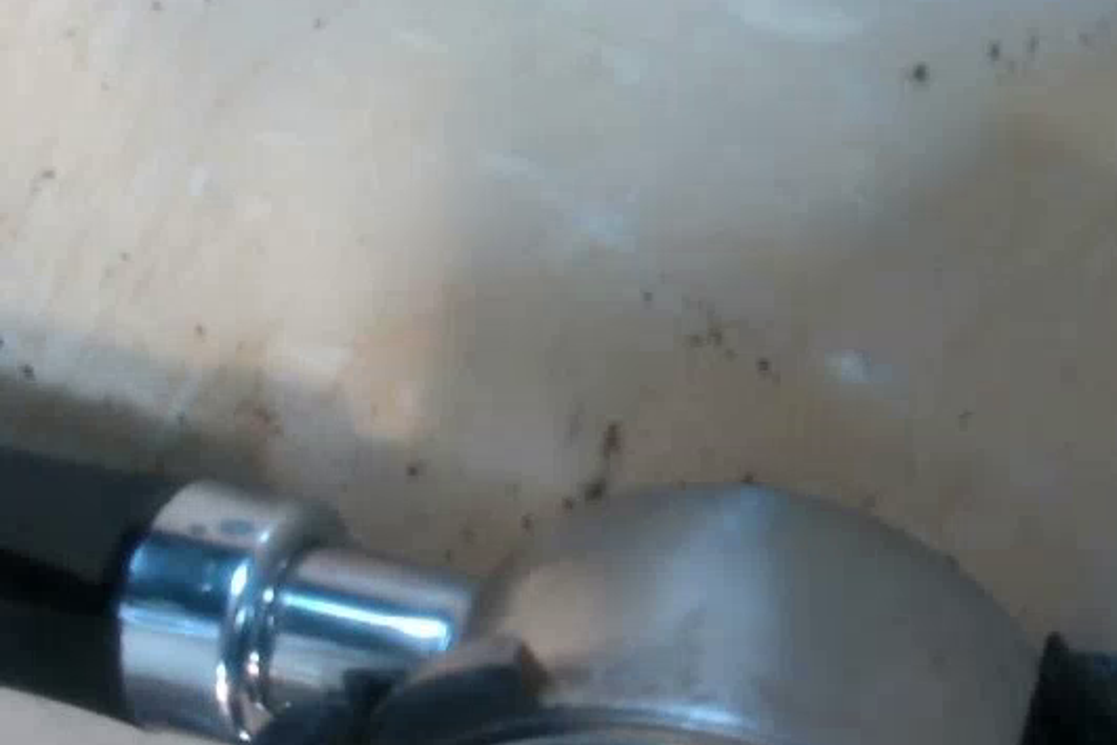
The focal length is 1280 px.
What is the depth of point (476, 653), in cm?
10.1
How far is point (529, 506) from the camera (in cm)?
13.1
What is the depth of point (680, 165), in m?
0.105
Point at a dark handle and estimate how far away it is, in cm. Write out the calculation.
Location: (72, 518)
Opposite edges: (43, 694), (88, 465)
Apparent size = √((88 - 43)² + (694 - 465)²) = 233 px
Actual size ≈ 2.5 cm
Depth = focal length × actual size / apparent size = 1280 × 2.5 / 233 = 13.7 cm
